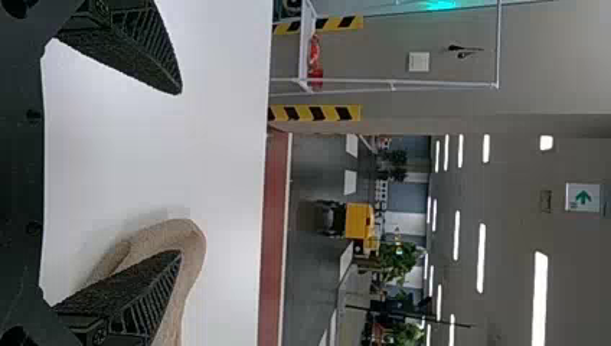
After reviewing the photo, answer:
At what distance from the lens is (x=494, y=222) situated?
5.247 m

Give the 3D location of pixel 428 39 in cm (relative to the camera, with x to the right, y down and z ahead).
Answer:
(79.7, -85.6, 200.9)

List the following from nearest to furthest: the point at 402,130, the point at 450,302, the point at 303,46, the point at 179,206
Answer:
the point at 179,206 < the point at 303,46 < the point at 402,130 < the point at 450,302

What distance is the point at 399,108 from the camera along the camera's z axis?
2051mm

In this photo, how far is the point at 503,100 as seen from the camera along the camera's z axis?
1.866 meters

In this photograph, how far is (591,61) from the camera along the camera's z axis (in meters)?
1.745

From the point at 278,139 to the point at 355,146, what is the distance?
17.831ft

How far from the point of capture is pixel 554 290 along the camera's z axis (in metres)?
3.179

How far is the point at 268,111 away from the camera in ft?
7.593

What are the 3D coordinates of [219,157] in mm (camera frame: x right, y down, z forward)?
(-126, -20, 458)

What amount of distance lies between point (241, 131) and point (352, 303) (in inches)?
312.38

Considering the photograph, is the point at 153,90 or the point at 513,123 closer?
the point at 153,90

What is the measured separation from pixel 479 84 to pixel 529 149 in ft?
9.880

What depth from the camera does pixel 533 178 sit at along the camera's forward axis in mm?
3836

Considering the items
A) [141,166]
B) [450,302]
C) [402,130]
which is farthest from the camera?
[450,302]

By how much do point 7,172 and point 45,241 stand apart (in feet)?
0.615

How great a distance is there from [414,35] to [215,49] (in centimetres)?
194.8

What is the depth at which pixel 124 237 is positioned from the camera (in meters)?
0.301

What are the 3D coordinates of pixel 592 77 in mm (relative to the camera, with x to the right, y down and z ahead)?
(1615, -532, 1739)

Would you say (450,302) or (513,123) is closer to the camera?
(513,123)

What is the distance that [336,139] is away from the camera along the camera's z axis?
5707mm

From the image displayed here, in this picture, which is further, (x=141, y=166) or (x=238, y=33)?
(x=238, y=33)

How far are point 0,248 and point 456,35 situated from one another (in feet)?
7.598
